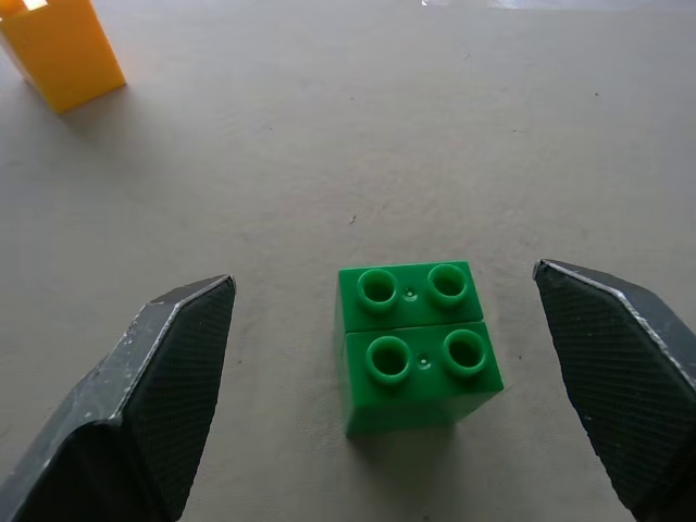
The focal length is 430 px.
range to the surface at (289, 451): 0.11 metres
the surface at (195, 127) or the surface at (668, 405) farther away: the surface at (195, 127)
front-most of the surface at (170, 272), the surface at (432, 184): the surface at (170, 272)
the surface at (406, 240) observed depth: 0.15 metres
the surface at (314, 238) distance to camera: 0.15 metres
